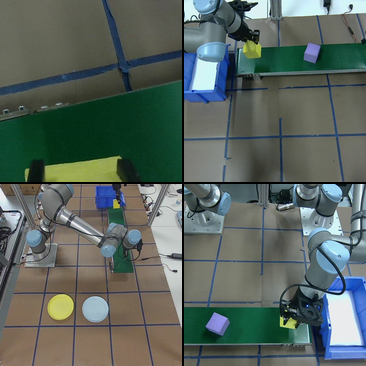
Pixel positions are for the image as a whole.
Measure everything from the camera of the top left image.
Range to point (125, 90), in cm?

That's 36.9 cm.

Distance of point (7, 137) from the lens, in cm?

Approximately 25.5 cm.

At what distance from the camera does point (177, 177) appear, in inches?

Somewhere near 11.3 in.

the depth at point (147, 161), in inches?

Around 11.2 in.

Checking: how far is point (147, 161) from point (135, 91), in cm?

Somewhere around 6.6 cm.

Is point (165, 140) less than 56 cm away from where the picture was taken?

Yes.

